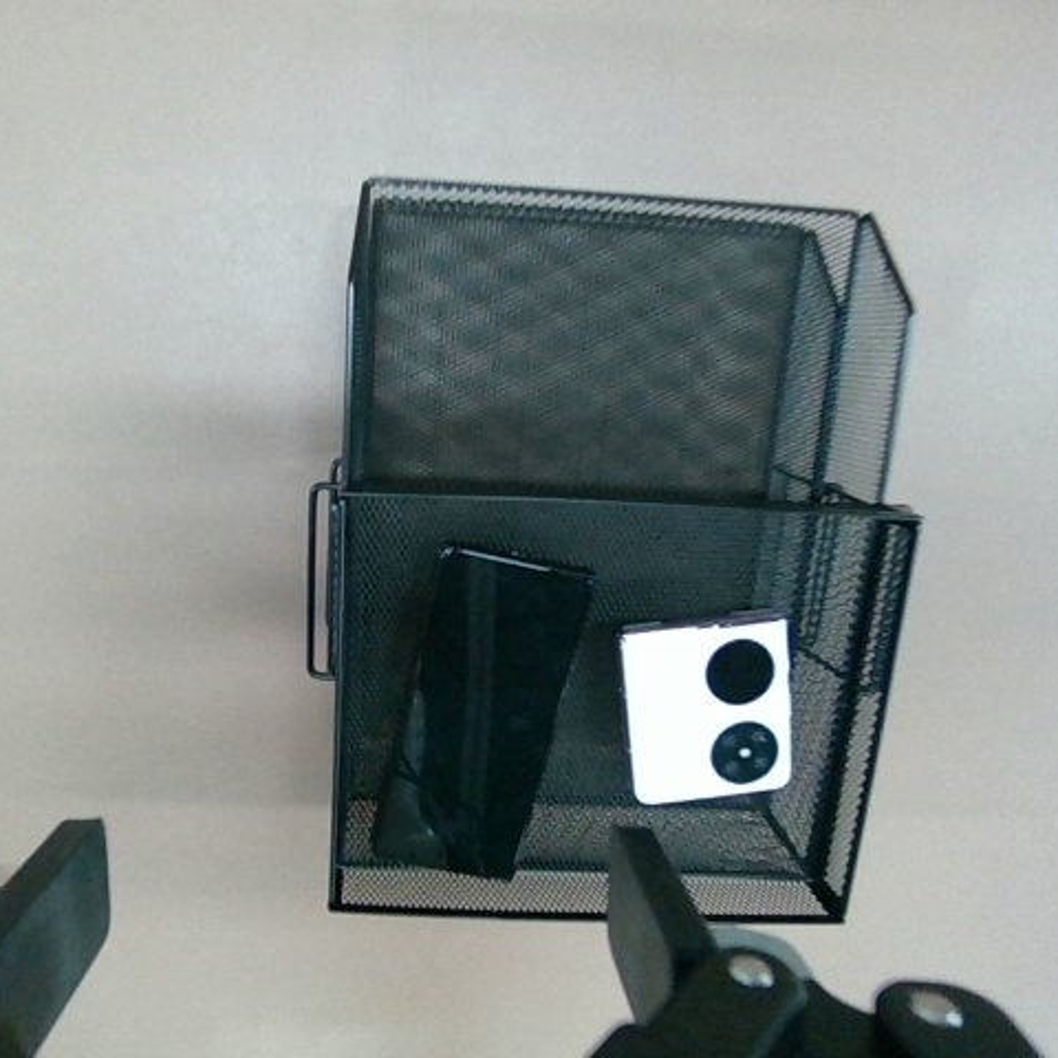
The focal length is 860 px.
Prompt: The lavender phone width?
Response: 7.7 cm

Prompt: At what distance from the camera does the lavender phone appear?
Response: 38.7 cm

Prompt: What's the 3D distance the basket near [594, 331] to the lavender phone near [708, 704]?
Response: 21.8 cm

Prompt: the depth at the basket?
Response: 48.5 cm

